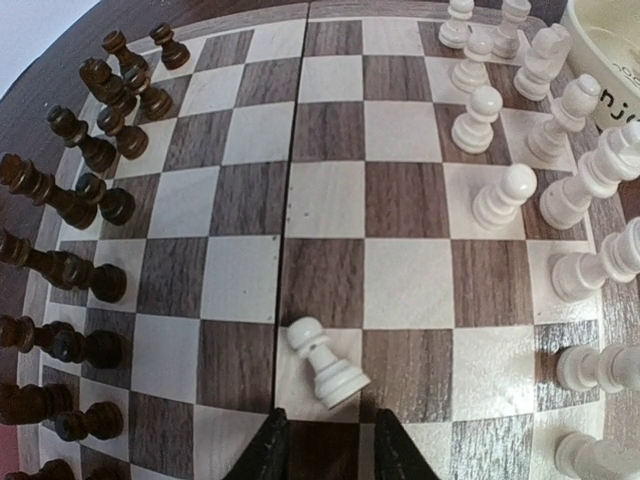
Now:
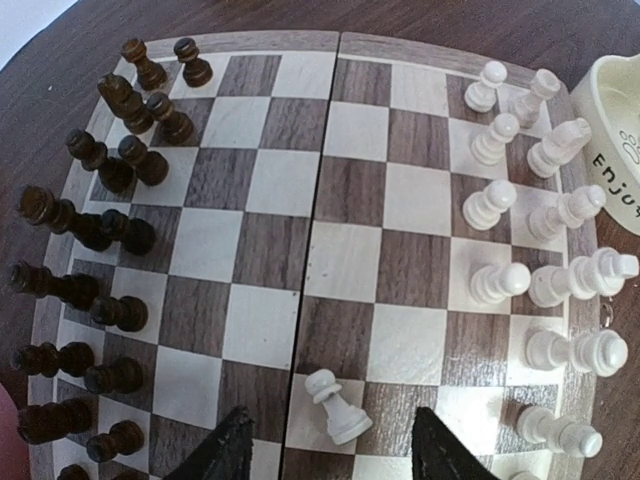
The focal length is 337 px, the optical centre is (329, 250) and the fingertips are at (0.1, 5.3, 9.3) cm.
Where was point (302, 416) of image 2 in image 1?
[291, 377]
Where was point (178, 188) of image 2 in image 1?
[157, 156]
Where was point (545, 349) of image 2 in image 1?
[573, 268]
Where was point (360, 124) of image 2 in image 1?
[333, 72]
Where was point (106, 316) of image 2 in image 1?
[77, 275]
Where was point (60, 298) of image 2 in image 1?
[42, 273]
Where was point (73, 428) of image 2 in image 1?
[50, 412]
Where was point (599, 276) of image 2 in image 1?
[613, 155]
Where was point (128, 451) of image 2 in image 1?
[104, 434]
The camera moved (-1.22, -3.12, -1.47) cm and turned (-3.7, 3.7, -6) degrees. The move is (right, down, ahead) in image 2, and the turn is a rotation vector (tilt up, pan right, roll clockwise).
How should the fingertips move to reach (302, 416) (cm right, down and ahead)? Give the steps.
In image 1: (291, 377)
Lens distortion: too large to triangulate
Depth ≈ 11.9 cm
Right of the camera ≈ -1.1 cm
Down from the camera ≈ 6.4 cm
From the fingertips = (right, down, depth) - fingertips = (-1.1, 6.4, 11.9) - (0.1, 5.3, 9.3) = (-1.2, 1.1, 2.6) cm
Between the fingers? no
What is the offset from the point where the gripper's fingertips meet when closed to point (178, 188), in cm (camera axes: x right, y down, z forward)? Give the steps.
In image 1: (157, 156)
Lens distortion: too large to triangulate
Depth ≈ 14.2 cm
Right of the camera ≈ -6.9 cm
Down from the camera ≈ -2.8 cm
From the fingertips = (right, down, depth) - fingertips = (-6.9, -2.8, 14.2) - (0.1, 5.3, 9.3) = (-7.0, -8.1, 4.9) cm
Between the fingers? no
